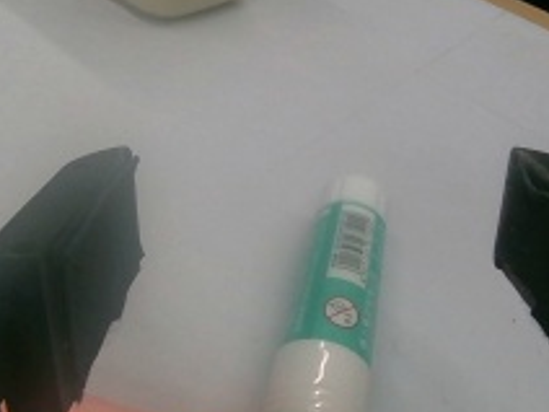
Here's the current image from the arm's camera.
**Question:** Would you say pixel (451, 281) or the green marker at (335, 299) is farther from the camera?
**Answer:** pixel (451, 281)

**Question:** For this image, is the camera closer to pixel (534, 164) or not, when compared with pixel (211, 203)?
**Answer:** yes

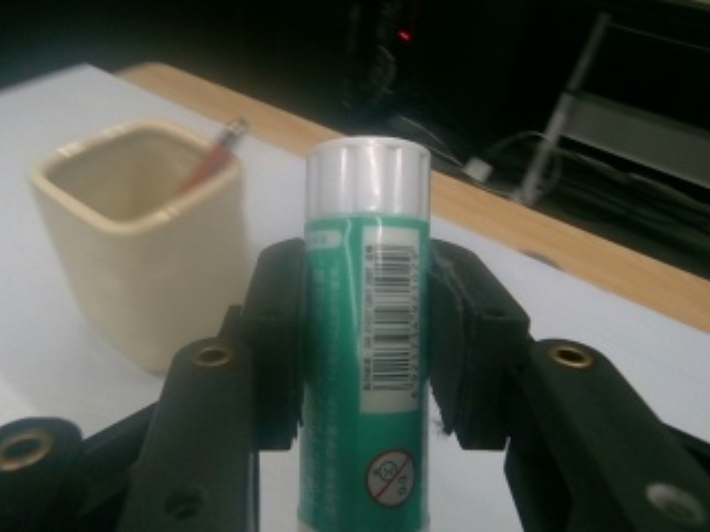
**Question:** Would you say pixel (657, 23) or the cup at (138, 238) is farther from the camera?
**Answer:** pixel (657, 23)

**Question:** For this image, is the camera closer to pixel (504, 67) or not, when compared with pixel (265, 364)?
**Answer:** no

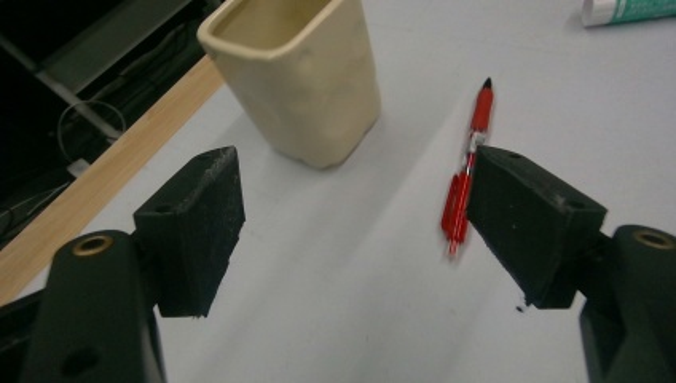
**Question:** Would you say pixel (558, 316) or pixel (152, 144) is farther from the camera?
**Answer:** pixel (152, 144)

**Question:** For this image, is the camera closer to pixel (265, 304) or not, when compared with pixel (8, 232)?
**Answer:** yes

